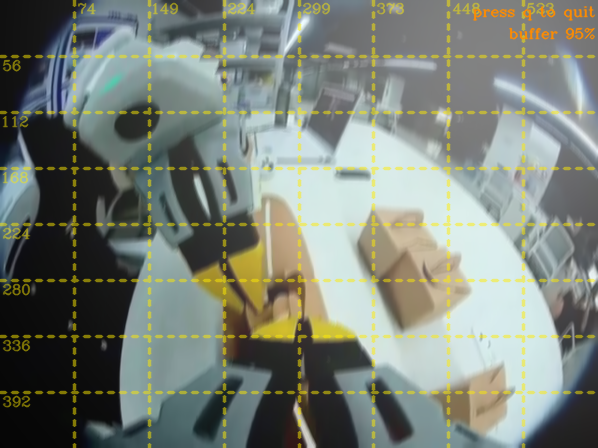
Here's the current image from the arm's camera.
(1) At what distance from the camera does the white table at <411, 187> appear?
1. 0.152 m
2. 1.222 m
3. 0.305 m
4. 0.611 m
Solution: 4. 0.611 m
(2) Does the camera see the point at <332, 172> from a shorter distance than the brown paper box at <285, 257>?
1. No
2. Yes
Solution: 1. No
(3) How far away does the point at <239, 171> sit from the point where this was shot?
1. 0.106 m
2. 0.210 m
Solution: 1. 0.106 m
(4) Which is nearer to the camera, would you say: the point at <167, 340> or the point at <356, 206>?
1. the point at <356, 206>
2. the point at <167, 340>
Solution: 2. the point at <167, 340>
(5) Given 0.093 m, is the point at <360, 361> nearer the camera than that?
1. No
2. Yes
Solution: 2. Yes
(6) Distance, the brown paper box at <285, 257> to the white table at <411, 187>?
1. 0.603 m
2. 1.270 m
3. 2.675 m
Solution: 1. 0.603 m
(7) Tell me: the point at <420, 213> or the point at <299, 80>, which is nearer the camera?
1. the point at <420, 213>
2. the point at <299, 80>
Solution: 1. the point at <420, 213>
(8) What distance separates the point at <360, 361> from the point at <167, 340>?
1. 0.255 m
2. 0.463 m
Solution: 1. 0.255 m
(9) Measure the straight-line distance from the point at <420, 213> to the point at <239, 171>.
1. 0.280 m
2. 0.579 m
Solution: 1. 0.280 m
